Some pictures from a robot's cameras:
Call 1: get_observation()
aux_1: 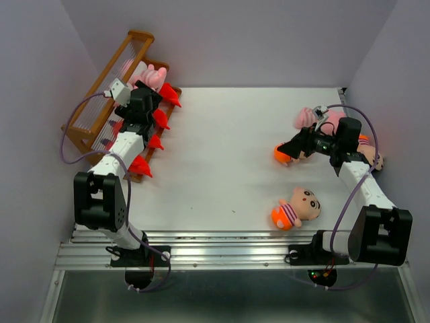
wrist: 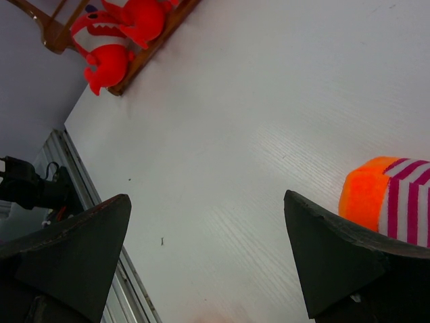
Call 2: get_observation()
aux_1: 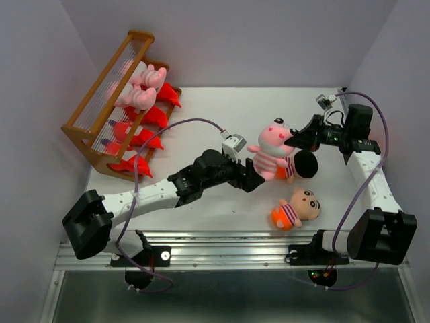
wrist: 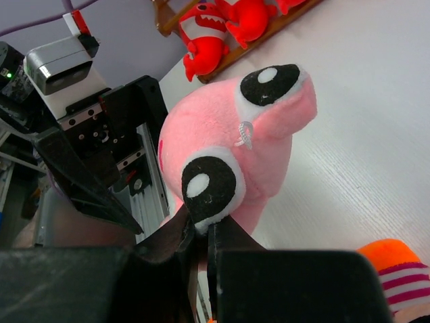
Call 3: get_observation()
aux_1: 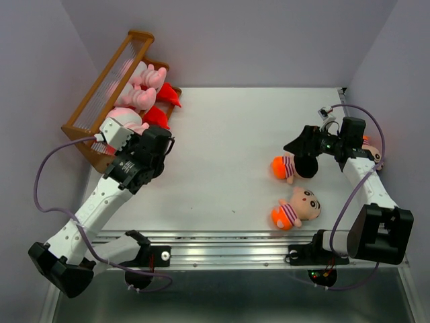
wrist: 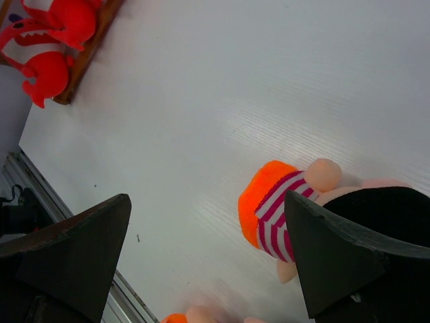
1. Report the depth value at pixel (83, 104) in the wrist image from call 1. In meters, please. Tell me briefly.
Roughly 0.750 meters.
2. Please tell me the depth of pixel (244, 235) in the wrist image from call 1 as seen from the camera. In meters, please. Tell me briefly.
It's roughly 0.339 meters from the lens.
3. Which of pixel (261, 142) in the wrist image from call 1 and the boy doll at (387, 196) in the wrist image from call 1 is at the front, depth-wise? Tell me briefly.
It's the boy doll at (387, 196) in the wrist image from call 1.
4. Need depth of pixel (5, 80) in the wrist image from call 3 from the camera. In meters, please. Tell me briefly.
Looks like 0.693 meters.
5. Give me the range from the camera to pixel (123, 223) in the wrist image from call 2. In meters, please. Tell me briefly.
It's 0.255 meters away.
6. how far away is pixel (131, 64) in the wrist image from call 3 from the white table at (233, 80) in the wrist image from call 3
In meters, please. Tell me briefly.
Estimated: 0.242 meters.
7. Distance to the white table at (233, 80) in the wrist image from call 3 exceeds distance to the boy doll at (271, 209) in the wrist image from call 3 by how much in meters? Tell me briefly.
Estimated 0.135 meters.
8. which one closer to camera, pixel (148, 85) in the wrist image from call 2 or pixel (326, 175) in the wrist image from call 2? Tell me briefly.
The nearer one is pixel (148, 85) in the wrist image from call 2.
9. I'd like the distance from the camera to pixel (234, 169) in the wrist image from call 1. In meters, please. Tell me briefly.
0.378 meters from the camera.
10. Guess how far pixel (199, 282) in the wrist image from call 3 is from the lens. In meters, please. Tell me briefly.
Depth: 0.345 meters.
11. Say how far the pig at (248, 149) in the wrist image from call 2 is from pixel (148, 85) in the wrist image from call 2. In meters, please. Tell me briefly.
It comes to 0.191 meters.
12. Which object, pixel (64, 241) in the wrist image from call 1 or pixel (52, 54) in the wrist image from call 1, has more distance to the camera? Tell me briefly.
pixel (52, 54) in the wrist image from call 1
